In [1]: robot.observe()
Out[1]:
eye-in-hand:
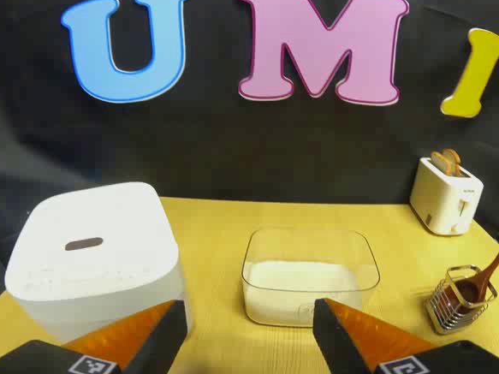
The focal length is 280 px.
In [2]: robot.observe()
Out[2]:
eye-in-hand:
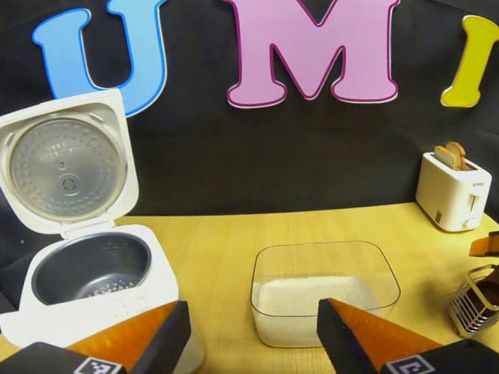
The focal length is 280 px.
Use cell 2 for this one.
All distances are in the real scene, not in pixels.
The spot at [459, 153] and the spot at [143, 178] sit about 752 mm from each other.
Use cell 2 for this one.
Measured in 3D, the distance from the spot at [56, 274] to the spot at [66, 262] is 33 mm.
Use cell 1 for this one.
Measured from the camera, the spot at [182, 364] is 302 mm away.
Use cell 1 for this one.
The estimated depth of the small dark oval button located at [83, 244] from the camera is 290 mm.
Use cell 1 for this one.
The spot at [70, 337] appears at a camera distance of 248 mm.
